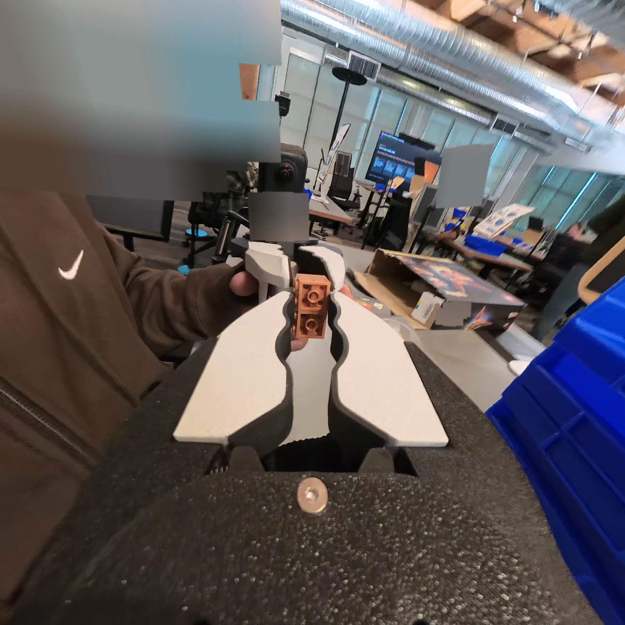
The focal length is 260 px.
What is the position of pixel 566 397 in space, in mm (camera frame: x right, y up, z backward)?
(216, -72, -223)

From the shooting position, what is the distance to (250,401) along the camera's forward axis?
0.235 feet

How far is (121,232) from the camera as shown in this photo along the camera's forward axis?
734 millimetres

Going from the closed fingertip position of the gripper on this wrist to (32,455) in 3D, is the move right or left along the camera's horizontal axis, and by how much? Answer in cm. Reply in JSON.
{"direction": "left", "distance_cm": 15.9}

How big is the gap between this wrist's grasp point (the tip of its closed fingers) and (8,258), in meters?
0.186

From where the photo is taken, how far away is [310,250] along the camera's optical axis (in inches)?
8.23

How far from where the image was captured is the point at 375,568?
0.136 ft

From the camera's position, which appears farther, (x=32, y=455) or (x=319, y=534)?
(x=32, y=455)

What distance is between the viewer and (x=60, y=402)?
16.8 cm

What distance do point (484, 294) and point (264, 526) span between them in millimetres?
700

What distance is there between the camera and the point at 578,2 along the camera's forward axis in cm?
204.1

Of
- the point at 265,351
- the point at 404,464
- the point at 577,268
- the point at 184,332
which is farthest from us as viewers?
the point at 577,268

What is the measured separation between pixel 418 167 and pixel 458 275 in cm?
378.6

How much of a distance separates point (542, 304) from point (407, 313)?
4422 millimetres

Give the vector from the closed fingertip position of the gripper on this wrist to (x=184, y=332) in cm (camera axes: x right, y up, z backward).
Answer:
(-15.7, -3.4, -17.9)

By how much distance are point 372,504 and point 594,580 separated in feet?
0.867

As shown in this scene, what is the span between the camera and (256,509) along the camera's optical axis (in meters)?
0.048

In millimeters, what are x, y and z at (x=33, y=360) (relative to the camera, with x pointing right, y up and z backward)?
(-169, -29, -159)

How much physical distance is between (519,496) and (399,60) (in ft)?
20.227

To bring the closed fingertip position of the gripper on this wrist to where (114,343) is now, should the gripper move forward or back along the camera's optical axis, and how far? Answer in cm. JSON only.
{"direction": "forward", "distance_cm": 7.5}

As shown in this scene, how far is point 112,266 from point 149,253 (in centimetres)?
236.5

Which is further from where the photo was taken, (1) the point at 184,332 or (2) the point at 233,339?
(1) the point at 184,332

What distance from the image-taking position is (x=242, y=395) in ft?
0.241

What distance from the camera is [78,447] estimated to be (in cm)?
17.4

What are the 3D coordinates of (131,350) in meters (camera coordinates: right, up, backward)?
(-0.162, -0.034, -0.236)

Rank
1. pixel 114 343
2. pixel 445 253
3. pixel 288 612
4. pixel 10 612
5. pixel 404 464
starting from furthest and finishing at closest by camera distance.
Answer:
pixel 445 253, pixel 114 343, pixel 10 612, pixel 404 464, pixel 288 612
